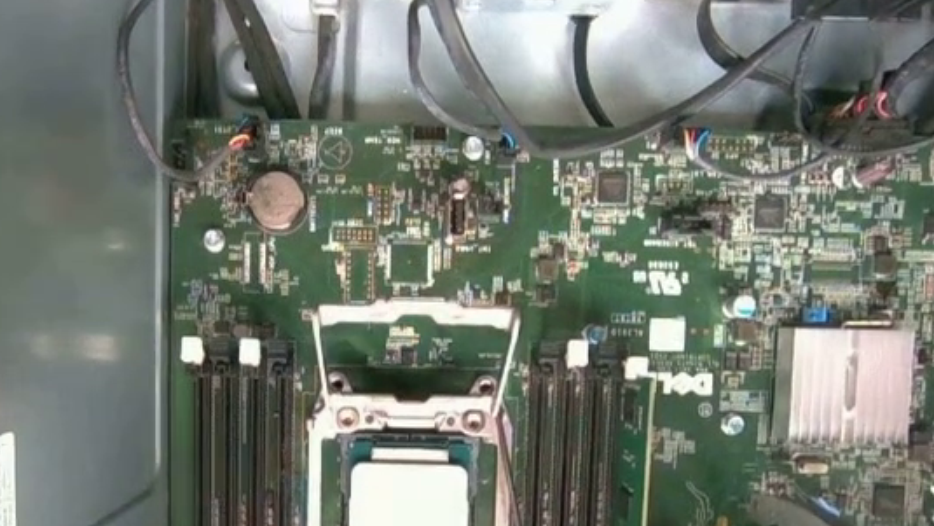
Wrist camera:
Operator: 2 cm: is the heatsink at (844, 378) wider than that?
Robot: Yes.
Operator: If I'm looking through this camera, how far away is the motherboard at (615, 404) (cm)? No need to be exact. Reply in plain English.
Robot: Seen from the camera, the motherboard at (615, 404) lies at a depth of 25 cm.
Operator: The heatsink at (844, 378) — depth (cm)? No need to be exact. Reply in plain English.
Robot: Along the camera's viewing axis, the heatsink at (844, 378) is 25 cm out.
